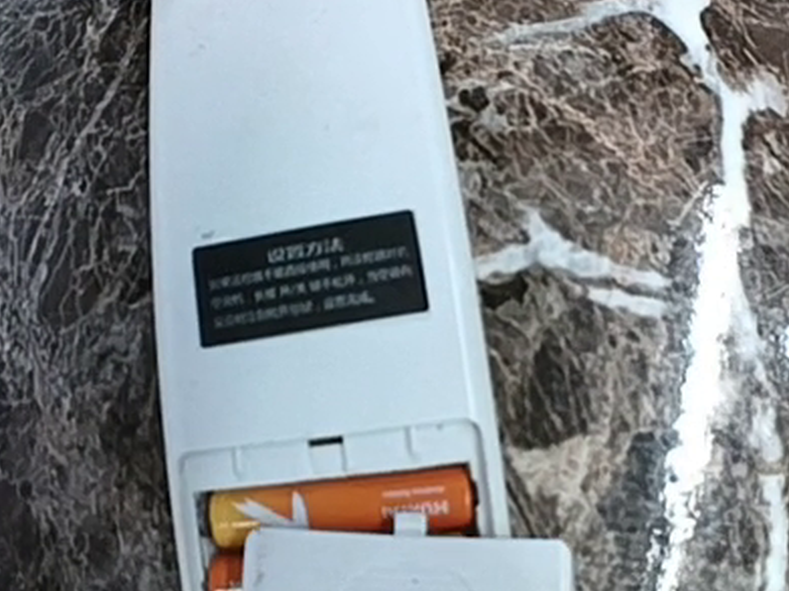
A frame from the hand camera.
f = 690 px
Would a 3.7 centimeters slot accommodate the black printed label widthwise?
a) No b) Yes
b
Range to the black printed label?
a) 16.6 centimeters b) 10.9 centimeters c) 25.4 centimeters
b
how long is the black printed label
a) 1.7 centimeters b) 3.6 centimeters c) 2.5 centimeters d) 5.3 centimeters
b
